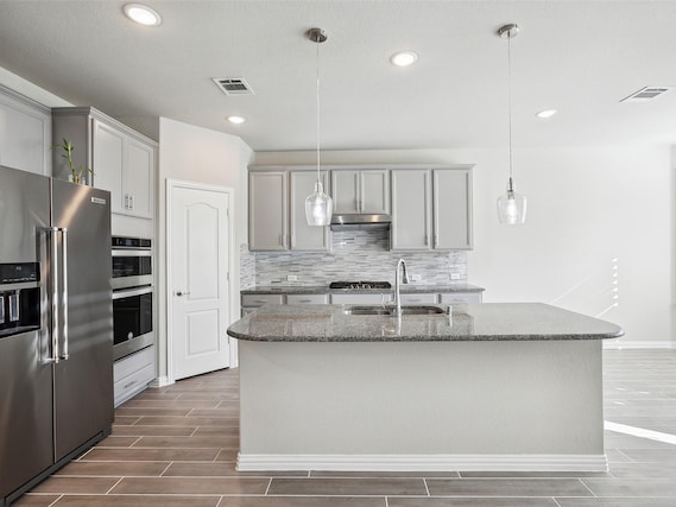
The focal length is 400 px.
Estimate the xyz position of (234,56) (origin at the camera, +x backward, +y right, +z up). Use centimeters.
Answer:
(-271, -69, 132)

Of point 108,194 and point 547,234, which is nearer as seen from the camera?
point 108,194

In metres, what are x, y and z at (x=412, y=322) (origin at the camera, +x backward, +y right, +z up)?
(-2.30, 0.43, -0.39)

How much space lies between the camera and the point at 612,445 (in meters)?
2.53

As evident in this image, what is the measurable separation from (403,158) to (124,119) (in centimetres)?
315

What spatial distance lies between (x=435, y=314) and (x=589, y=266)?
3.46 m

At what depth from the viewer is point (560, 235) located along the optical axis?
5.09 m

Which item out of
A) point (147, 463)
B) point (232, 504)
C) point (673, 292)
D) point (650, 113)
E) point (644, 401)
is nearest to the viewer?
point (232, 504)

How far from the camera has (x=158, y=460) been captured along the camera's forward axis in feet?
8.06

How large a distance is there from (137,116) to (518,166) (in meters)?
4.42

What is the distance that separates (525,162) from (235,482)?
4805mm

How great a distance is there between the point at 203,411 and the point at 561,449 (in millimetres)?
2520

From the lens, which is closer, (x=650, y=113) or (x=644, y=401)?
(x=644, y=401)

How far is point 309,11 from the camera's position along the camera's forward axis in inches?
86.8

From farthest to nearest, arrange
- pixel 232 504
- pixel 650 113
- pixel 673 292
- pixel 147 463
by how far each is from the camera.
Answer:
pixel 673 292 → pixel 650 113 → pixel 147 463 → pixel 232 504

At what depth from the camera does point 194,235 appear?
410 centimetres

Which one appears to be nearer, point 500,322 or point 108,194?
point 500,322

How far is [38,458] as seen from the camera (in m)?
2.15

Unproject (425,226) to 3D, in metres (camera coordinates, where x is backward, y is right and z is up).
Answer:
(-4.78, 1.05, 0.33)

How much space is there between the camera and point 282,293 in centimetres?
455

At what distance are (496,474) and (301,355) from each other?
4.17 feet

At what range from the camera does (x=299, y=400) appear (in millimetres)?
2322

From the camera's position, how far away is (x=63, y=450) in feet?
7.65
